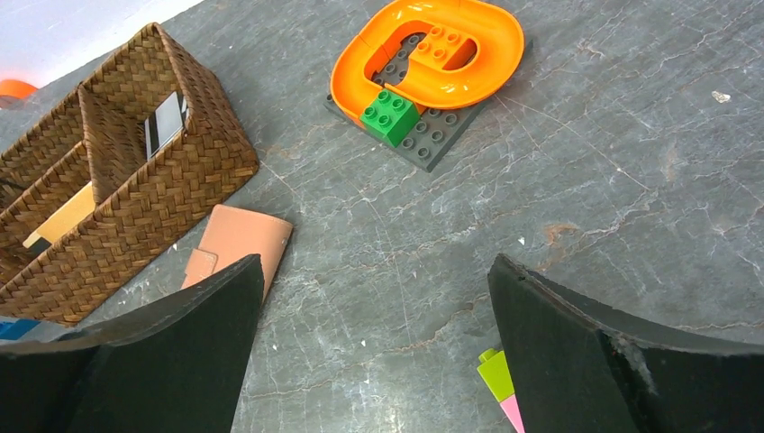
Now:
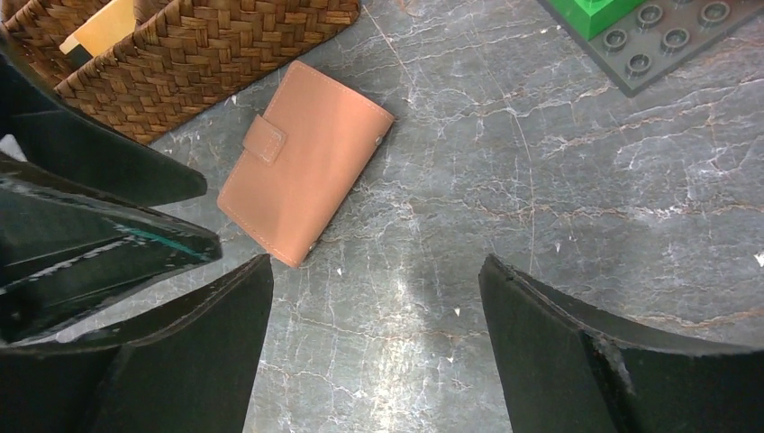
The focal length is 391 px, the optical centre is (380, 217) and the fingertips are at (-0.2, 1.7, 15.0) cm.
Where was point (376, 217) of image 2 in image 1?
[294, 297]
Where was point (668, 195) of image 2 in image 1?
[466, 220]
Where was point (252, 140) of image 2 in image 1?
[192, 267]
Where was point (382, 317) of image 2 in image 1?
[312, 370]
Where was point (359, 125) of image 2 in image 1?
[268, 233]
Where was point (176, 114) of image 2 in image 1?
[127, 269]
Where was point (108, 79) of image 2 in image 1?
[71, 251]
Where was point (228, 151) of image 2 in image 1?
[174, 286]
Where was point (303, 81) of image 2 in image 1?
[224, 216]
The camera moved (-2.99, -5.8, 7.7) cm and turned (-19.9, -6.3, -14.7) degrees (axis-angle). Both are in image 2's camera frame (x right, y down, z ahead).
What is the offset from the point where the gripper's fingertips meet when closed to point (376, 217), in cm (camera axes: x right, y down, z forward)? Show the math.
Same point in image 1: (294, 297)
Lens distortion: small
With the camera's turn undone = (294, 297) rotated by (19.9, 6.3, 14.7) degrees = (338, 142)
Disparity in y = 142 - 217 = -75 px
Pixels from centre = 142 - 217 = -75 px
Depth = (focal length * move down - pixels from centre * move ahead) / disparity = (391 * (-5.8) - (-75) * 7.7) / (-75) = (-2267.8 - (-577.5)) / (-75) = -1690.3 / (-75) = 22.5 cm
Right of the camera = (x - centre x) * depth / focal length = (376 - 380) * 22.5 / 391 = -0.2 cm
Down from the camera = (y - centre y) * depth / focal length = (217 - 217) * 22.5 / 391 = 0.0 cm
From the fingertips = (right, down, depth) - fingertips = (-0.2, 0.0, 22.5) - (-0.2, 1.7, 15.0) = (0.0, -1.7, 7.5) cm
Is that point where the fingertips would close? no
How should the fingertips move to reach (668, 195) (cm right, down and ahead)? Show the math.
Same point in image 1: (466, 220)
Lens distortion: small
With the camera's turn undone = (466, 220) rotated by (19.9, 6.3, 14.7) degrees = (532, 108)
Disparity in x = 532 - 668 = -136 px
Pixels from centre = 532 - 380 = 152 px
Depth = (focal length * move right - pixels from centre * move ahead) / disparity = (391 * (-2.99) - 152 * 7.7) / (-136) = (-1169.09 - 1170.4) / (-136) = -2339.49 / (-136) = 17.2 cm
Right of the camera ~ 12.9 cm
Down from the camera ~ -1.0 cm
From the fingertips = (right, down, depth) - fingertips = (12.9, -1.0, 17.2) - (-0.2, 1.7, 15.0) = (13.1, -2.7, 2.2) cm
Is that point where the fingertips would close? no
